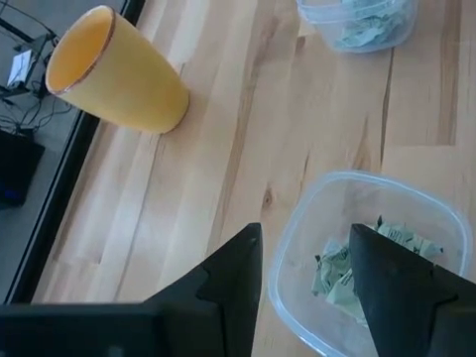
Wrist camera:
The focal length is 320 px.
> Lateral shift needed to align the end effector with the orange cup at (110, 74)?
14.2 cm to the left
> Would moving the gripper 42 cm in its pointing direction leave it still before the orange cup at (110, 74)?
No
